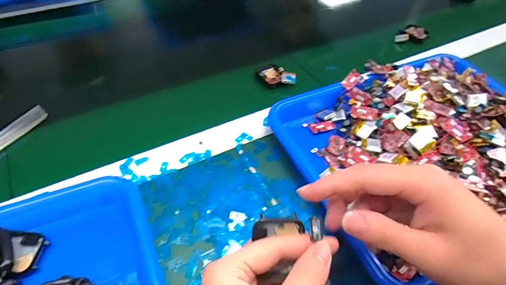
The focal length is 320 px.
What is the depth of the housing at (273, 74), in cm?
48.2
